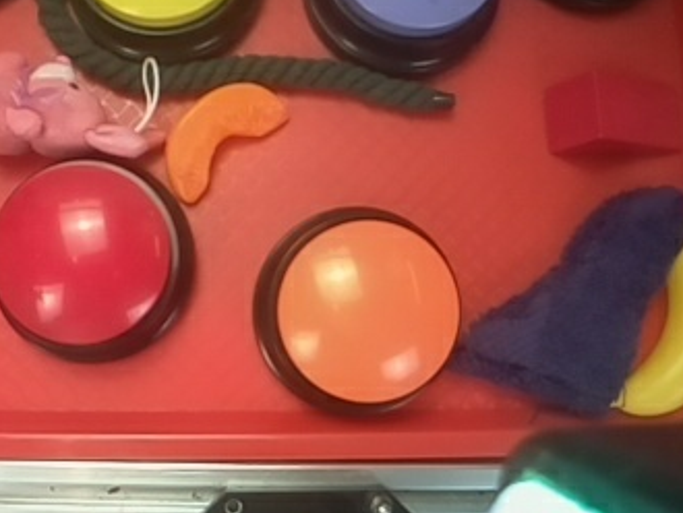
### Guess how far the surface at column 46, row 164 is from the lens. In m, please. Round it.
Approximately 0.28 metres.

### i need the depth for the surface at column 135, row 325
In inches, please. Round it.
Approximately 10 inches.

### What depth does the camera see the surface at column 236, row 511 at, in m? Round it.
Approximately 0.26 metres.

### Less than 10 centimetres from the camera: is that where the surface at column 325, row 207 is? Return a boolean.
False

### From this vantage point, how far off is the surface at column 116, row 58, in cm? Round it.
Approximately 29 centimetres.

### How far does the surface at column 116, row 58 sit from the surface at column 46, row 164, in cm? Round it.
Approximately 5 centimetres.

